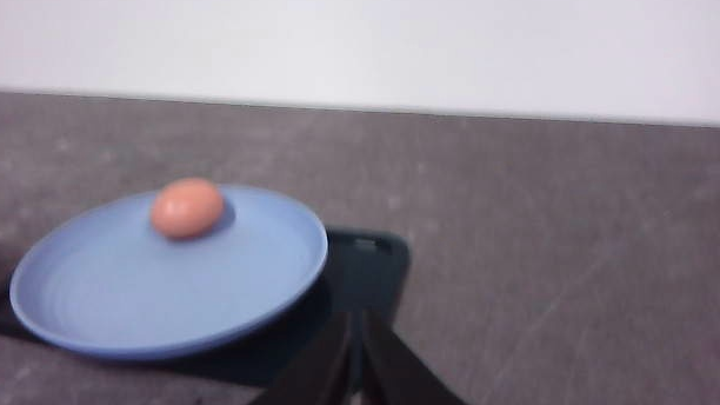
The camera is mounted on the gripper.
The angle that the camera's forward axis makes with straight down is 62°.
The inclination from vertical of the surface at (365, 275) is 89°.
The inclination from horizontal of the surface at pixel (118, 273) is 3°.
